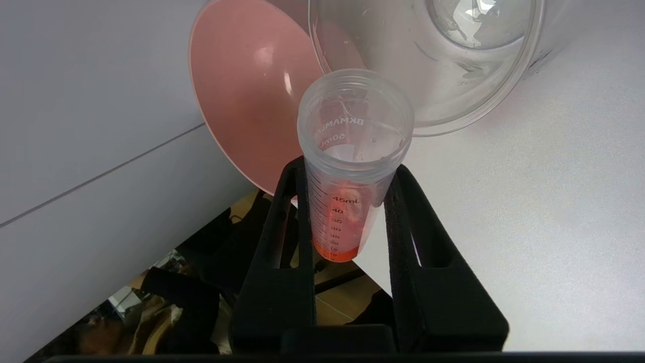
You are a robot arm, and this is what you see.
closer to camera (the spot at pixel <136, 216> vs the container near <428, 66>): container near <428, 66>
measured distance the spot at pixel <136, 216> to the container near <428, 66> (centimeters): 44.8
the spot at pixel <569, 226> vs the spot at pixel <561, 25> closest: spot at pixel <561, 25>
